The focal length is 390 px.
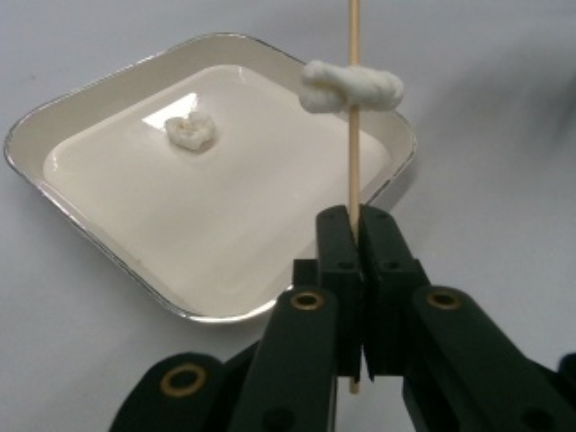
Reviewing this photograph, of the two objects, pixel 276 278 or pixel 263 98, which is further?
pixel 263 98

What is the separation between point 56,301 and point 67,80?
146 millimetres

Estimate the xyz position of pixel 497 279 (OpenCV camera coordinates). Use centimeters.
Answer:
(9.3, 2.8, 16.8)

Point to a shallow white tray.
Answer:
(92, 227)

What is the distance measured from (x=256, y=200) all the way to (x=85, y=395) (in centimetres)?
10.0

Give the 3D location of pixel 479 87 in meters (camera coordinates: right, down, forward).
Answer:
(0.133, -0.089, 0.262)

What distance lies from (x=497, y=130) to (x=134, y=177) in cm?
21.0

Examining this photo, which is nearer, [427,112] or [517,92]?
[427,112]

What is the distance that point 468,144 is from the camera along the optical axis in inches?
8.81

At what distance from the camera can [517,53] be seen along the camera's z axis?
0.976 ft

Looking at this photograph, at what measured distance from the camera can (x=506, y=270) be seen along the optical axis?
0.561ft

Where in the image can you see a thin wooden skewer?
(355,171)

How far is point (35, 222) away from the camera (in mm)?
173

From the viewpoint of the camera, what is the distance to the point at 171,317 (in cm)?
15.0

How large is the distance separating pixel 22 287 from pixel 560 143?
0.289 meters

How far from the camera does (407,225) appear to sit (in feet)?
0.602

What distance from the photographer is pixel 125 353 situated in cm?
14.1

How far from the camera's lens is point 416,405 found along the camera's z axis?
0.068 m

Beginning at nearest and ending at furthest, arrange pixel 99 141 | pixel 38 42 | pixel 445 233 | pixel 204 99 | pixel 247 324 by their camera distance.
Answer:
pixel 247 324, pixel 445 233, pixel 99 141, pixel 204 99, pixel 38 42
